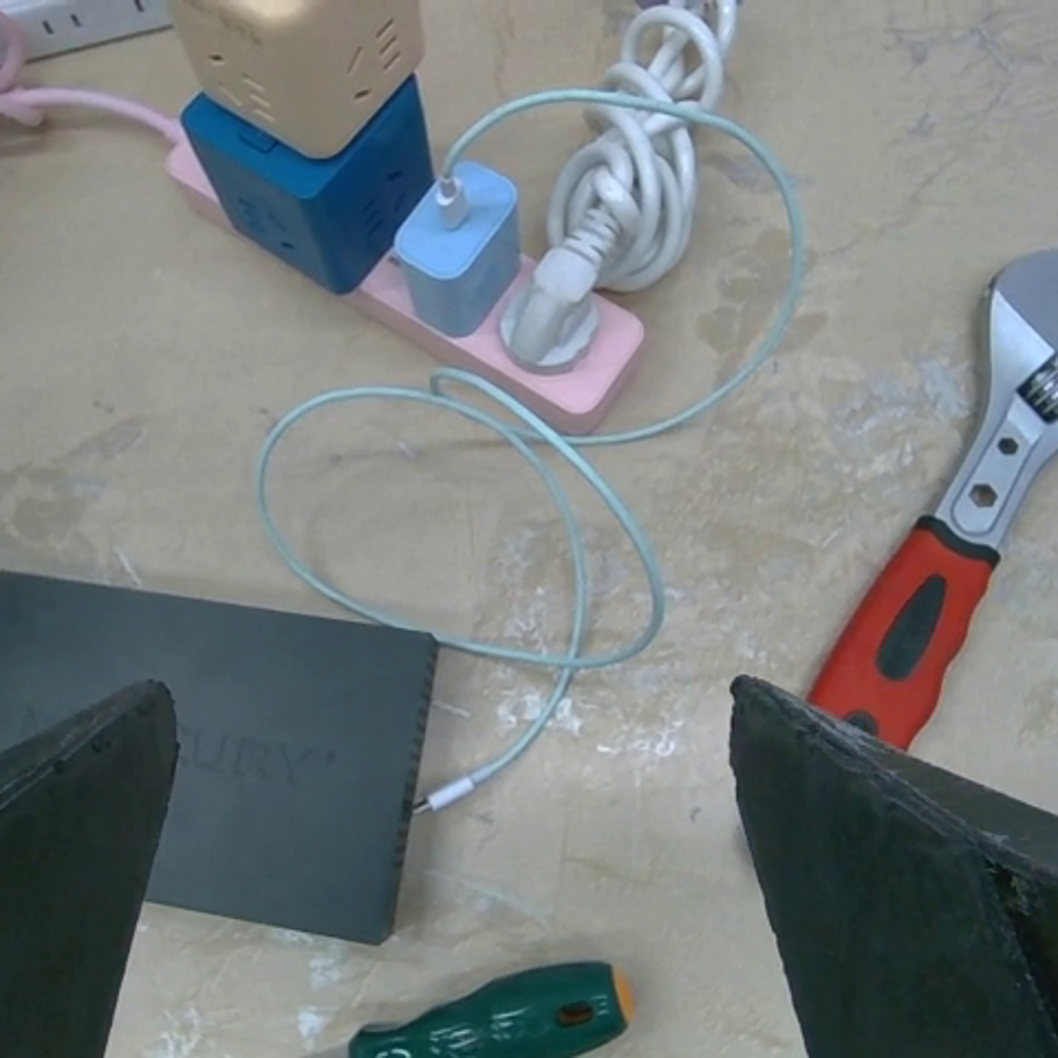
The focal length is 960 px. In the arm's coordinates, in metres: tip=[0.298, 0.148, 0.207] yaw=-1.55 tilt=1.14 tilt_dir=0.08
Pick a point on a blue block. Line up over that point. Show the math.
Blue block: pixel (455, 258)
Spot straight below the gripper: (528, 796)
Offset right in the picture: about -0.016 m
Offset up in the picture: about 0.161 m
Picture right, in the arm's axes = (cos(yaw), sin(yaw)) = (cos(-1.55), sin(-1.55)) = (0.021, -1.000)
Picture up, in the arm's axes = (-sin(yaw), cos(yaw)) = (1.000, 0.021)
Move = offset right * picture right + offset up * picture up = -0.016 * (0.021, -1.000) + 0.161 * (1.000, 0.021) = (0.161, 0.019) m
New position = tip + move = (0.298, 0.148) + (0.161, 0.019) = (0.459, 0.167) m
Distance to move = sqrt(0.161^2 + 0.019^2) = 0.162 m
Lined up before moving (within 0.02 m)? 0.162 >= 0.02, so no
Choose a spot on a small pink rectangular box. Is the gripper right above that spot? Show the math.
Small pink rectangular box: pixel (571, 395)
Spot straight below the gripper: (528, 796)
Offset right in the picture: about 0.020 m
Offset up in the picture: about 0.133 m
Picture right, in the arm's axes = (cos(yaw), sin(yaw)) = (cos(-1.55), sin(-1.55)) = (0.021, -1.000)
Picture up, in the arm's axes = (-sin(yaw), cos(yaw)) = (1.000, 0.021)
Move = offset right * picture right + offset up * picture up = 0.020 * (0.021, -1.000) + 0.133 * (1.000, 0.021) = (0.133, -0.017) m
New position = tip + move = (0.298, 0.148) + (0.133, -0.017) = (0.431, 0.131) m
Distance to move = sqrt(0.133^2 + (-0.017)^2) = 0.134 m
Lined up (within 0.02 m)? 0.134 >= 0.02, so no
